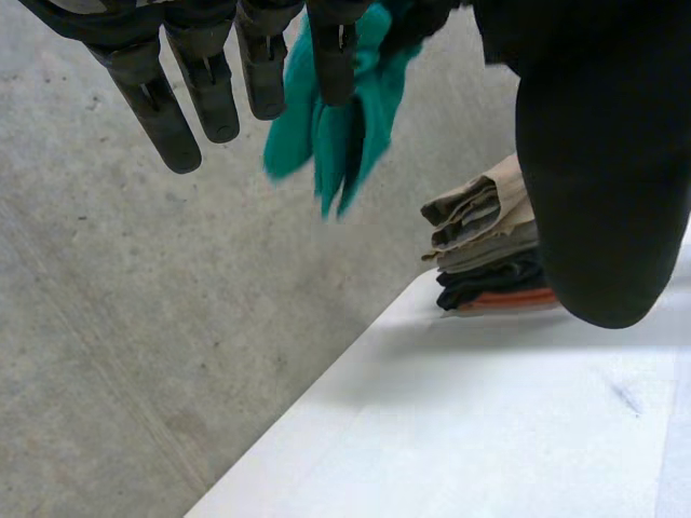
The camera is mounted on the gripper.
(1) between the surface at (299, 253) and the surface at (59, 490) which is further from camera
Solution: The surface at (299, 253)
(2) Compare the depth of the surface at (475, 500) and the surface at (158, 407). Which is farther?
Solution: The surface at (158, 407)
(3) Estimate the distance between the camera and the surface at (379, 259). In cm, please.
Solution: 94.6 centimetres
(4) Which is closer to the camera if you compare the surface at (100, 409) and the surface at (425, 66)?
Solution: The surface at (100, 409)
